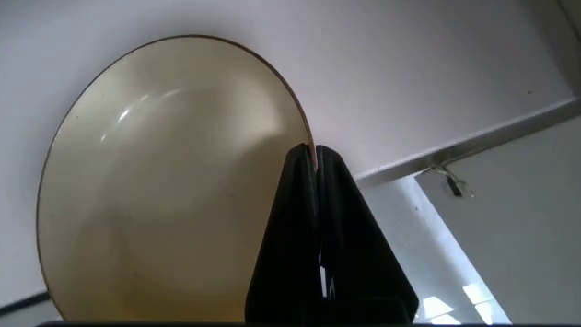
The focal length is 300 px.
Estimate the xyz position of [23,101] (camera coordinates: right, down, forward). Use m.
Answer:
(-0.165, -0.038, 0.186)

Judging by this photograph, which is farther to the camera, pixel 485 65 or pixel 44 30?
pixel 44 30

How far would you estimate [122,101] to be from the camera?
0.513 feet

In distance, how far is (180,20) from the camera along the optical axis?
0.174 m

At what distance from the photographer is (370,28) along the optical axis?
0.150 meters

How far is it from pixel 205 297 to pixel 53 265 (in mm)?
70

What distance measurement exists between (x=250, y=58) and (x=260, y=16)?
4.5 cm

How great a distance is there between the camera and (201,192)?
5.98 inches

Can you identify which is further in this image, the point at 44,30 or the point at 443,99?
the point at 44,30

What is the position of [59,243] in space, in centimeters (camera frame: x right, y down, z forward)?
(-10.8, 3.7, 14.0)

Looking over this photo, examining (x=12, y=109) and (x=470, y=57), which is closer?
(x=470, y=57)

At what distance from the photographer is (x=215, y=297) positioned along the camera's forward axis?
5.55 inches

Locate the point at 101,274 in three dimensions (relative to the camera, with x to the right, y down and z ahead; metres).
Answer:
(-0.090, 0.053, 0.144)

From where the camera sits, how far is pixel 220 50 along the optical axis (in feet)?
0.455

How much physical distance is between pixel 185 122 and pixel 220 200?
0.045 meters

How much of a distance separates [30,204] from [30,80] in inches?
3.01

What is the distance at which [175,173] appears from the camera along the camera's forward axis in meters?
0.155

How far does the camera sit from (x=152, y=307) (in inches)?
5.54

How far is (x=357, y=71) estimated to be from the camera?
0.489 feet

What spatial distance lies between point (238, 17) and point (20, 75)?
144 mm

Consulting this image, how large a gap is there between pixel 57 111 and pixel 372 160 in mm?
186
